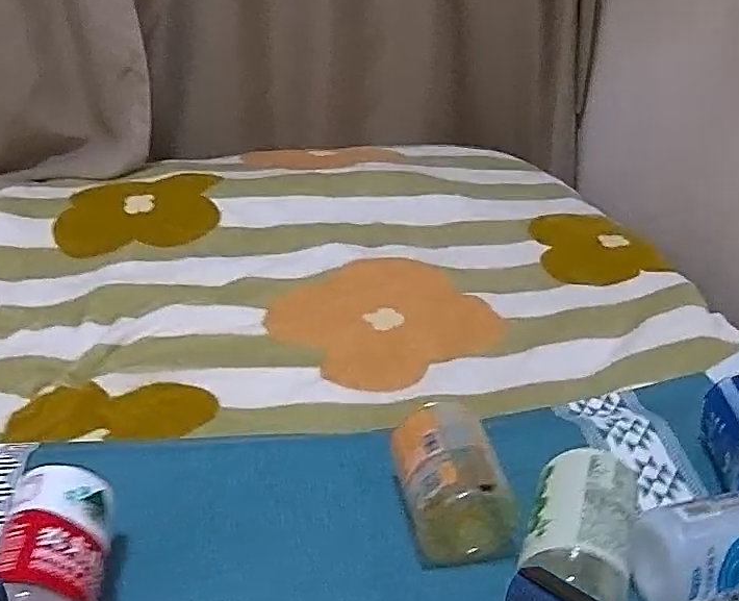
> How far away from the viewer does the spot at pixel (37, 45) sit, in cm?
The spot at pixel (37, 45) sits about 125.2 centimeters away.
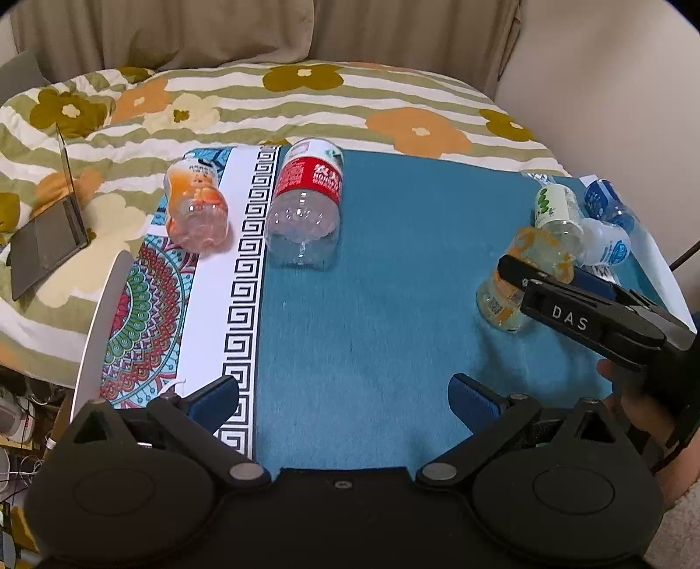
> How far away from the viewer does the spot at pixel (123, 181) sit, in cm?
The spot at pixel (123, 181) sits about 59.2 centimeters away.
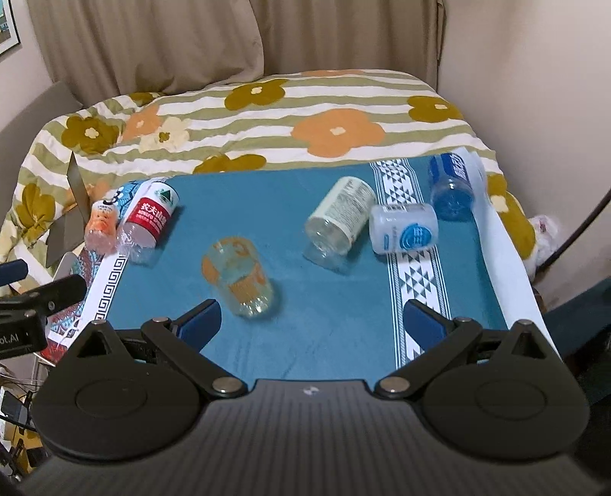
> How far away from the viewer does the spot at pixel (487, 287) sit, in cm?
The spot at pixel (487, 287) sits about 29.9 centimeters away.
